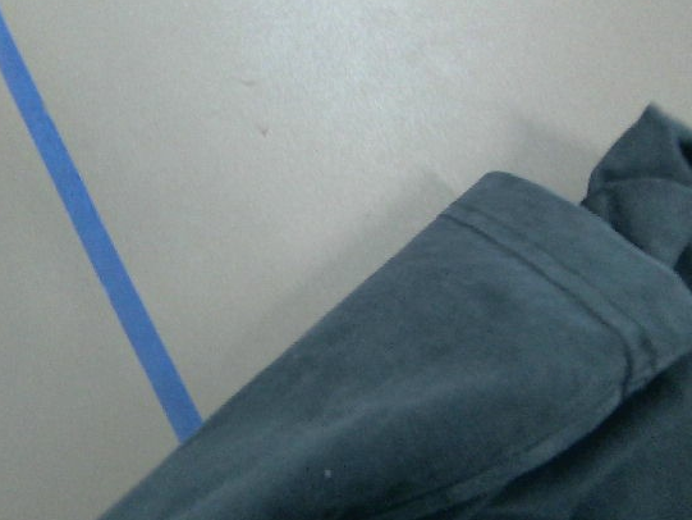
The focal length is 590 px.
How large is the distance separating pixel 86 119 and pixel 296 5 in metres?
0.094

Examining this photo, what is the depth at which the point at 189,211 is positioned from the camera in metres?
0.213

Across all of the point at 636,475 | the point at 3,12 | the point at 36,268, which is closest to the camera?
the point at 636,475

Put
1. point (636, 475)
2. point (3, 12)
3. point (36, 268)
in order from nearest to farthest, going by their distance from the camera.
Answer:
point (636, 475)
point (36, 268)
point (3, 12)

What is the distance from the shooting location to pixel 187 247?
0.209m

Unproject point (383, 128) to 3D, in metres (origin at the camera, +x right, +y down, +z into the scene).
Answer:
(0.014, -0.048, 0.216)

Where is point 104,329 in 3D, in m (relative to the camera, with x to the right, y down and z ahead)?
(-0.085, 0.024, 0.205)

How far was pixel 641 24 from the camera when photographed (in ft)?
0.732

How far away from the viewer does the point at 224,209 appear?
8.34 inches

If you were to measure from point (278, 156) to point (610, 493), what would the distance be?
6.07 inches

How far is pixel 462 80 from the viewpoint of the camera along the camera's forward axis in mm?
221

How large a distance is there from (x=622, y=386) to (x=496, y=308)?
42mm

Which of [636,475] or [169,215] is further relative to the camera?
[169,215]

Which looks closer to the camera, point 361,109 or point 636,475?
point 636,475

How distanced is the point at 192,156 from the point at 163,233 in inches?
1.24

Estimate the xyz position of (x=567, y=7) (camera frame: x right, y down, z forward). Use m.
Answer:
(0.085, -0.097, 0.226)

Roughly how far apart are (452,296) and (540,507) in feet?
0.226

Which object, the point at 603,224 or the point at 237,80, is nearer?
the point at 603,224

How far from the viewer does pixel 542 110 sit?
0.708 feet

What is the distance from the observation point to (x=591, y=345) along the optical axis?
16.9 cm

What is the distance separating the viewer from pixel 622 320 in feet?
0.562

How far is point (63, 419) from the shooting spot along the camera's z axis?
200 millimetres

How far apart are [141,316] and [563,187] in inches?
6.10
